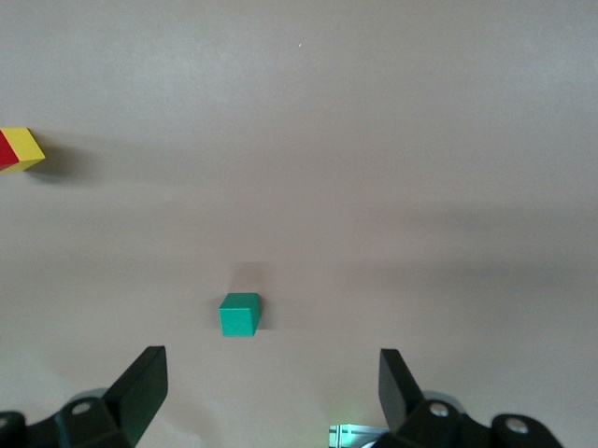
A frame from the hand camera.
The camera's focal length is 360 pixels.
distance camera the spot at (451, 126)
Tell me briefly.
About 0.484 m from the camera.
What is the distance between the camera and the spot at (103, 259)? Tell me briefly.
Roughly 0.585 m from the viewpoint.
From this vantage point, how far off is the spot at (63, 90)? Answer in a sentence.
The spot at (63, 90) sits about 0.513 m away.
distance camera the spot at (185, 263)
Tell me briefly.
About 0.575 m from the camera.
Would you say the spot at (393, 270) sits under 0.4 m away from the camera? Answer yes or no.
no
